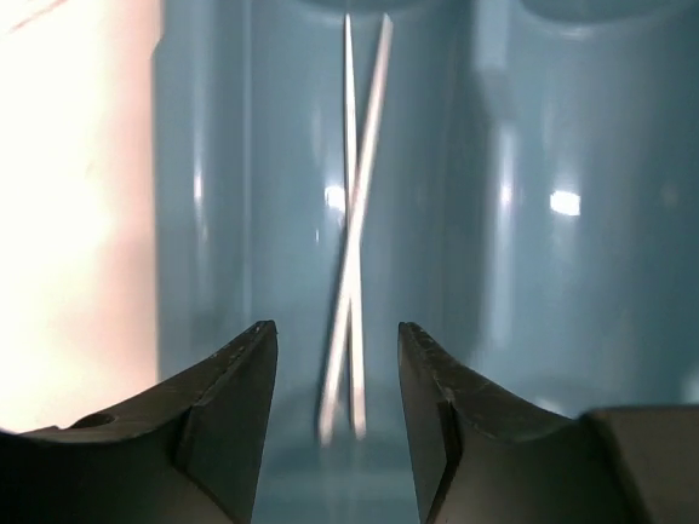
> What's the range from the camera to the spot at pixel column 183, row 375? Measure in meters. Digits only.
0.099
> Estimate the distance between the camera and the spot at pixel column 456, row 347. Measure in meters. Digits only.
0.234
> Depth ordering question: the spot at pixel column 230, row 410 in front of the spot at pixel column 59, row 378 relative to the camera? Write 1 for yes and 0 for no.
1
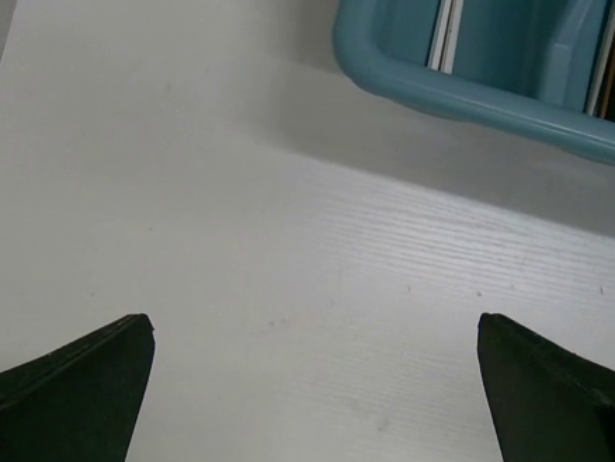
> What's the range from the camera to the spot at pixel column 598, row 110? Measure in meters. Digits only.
0.378
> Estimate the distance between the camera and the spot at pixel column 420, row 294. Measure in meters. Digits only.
0.355
